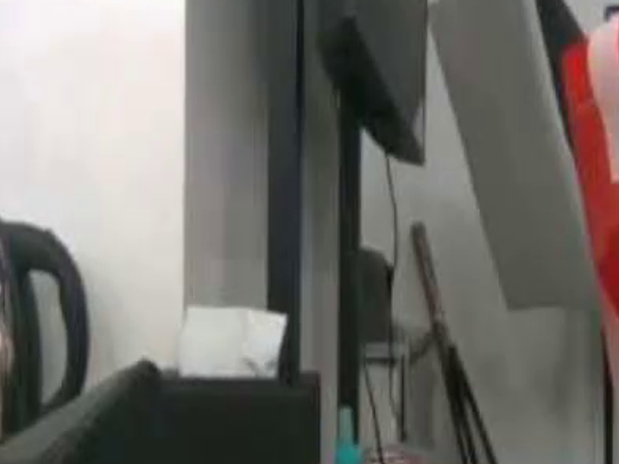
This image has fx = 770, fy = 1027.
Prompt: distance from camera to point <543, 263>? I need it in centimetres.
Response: 200.8 cm

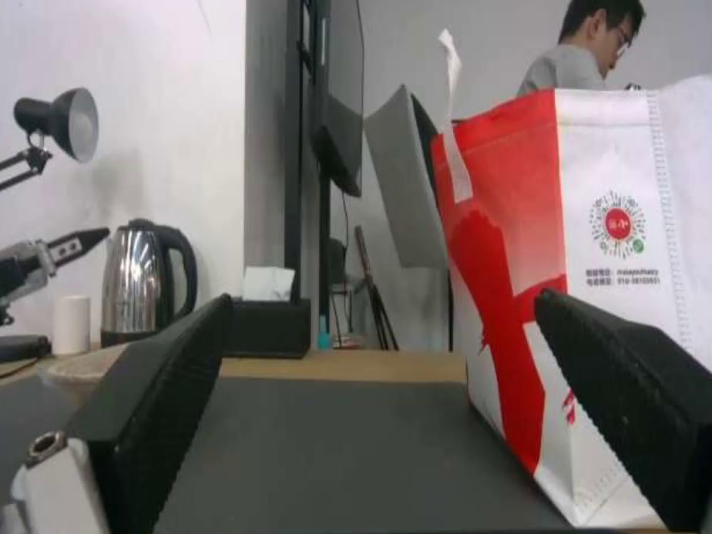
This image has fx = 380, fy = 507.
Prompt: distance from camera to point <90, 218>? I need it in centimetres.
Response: 100.4 cm

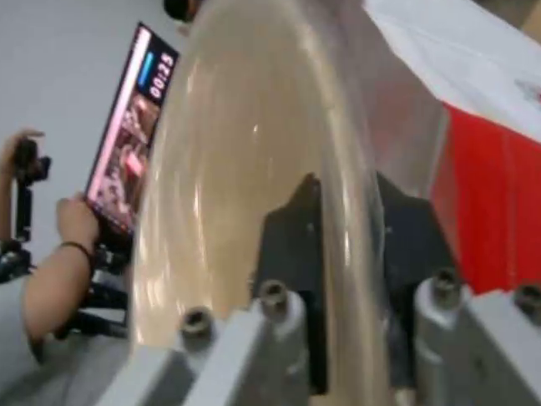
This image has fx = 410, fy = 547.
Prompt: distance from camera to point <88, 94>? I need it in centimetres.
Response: 382.1 cm

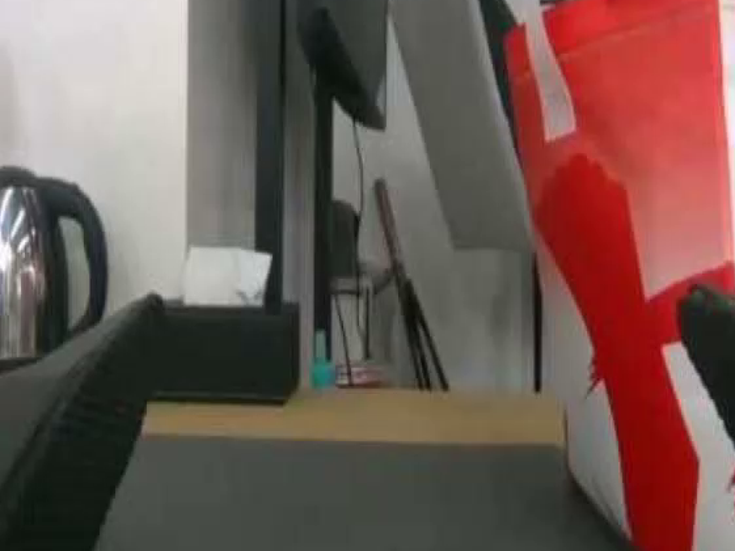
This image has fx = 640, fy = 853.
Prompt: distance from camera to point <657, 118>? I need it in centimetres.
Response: 35.1 cm

